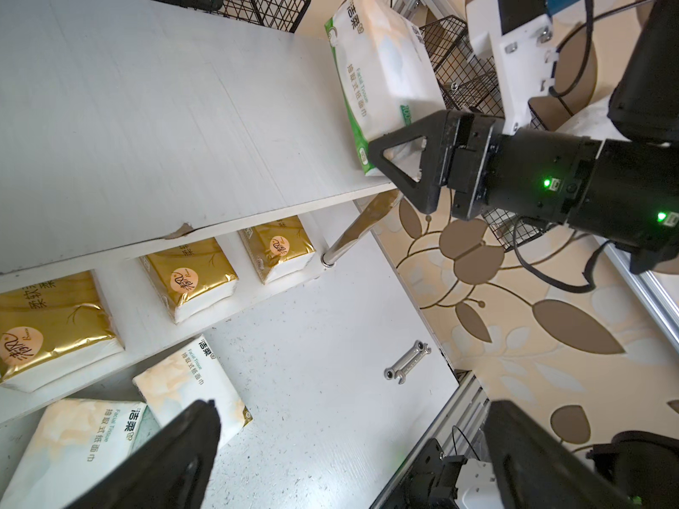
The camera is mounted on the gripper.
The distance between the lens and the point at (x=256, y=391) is 47.0cm.
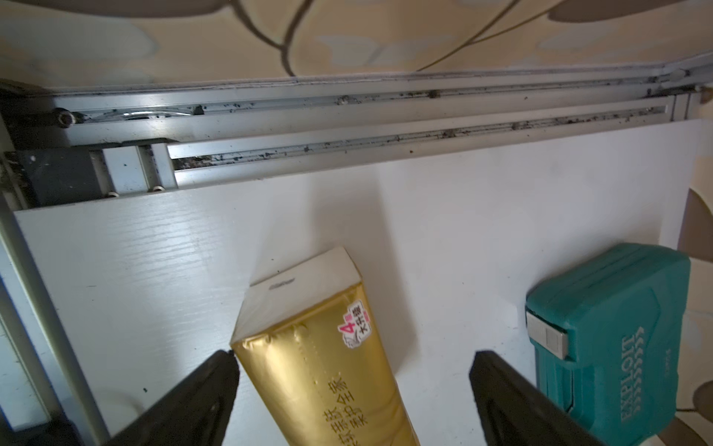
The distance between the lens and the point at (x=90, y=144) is 18.7cm.
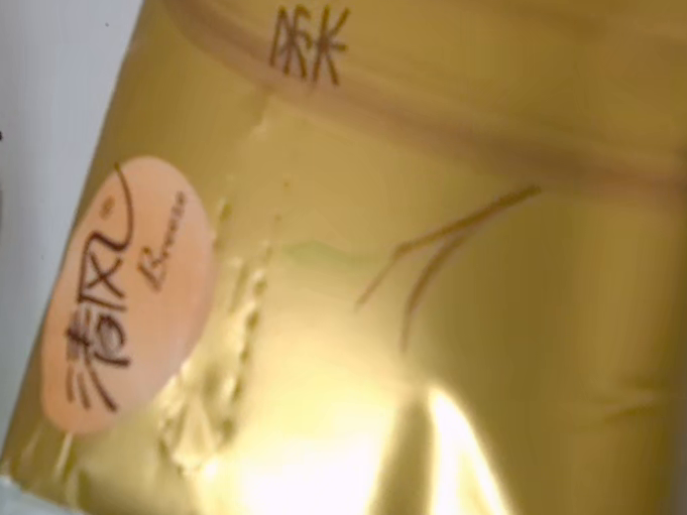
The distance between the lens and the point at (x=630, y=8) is 7.8cm.
